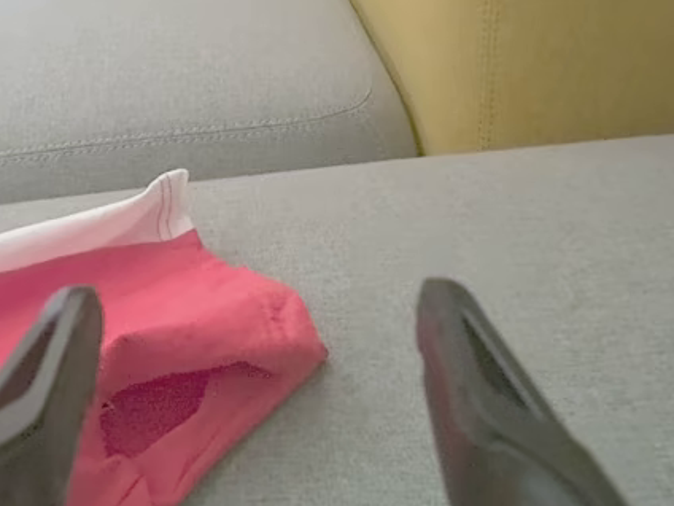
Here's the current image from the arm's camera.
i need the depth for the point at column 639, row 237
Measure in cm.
Around 34.9 cm.
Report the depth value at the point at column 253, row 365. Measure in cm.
Around 25.1 cm.
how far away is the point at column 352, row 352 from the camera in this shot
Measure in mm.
Around 285 mm.
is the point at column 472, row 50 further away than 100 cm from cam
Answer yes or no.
No.
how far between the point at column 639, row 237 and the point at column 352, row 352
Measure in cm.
Around 14.5 cm.
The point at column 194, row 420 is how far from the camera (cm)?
Around 23.8 cm.
